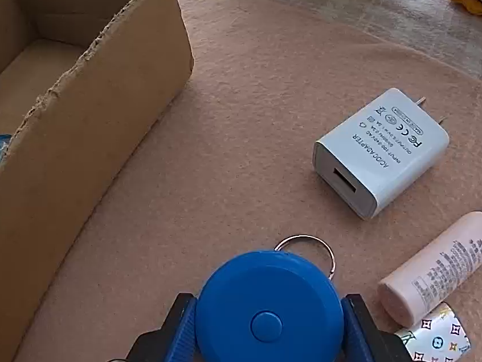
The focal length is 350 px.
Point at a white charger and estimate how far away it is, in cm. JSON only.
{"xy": [380, 151], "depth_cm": 12.6}
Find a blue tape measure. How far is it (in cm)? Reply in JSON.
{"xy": [269, 322], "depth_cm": 10.8}
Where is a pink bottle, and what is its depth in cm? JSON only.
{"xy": [449, 260], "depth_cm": 11.1}
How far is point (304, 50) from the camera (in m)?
0.179
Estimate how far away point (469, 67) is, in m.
0.176
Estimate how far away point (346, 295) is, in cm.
11.6
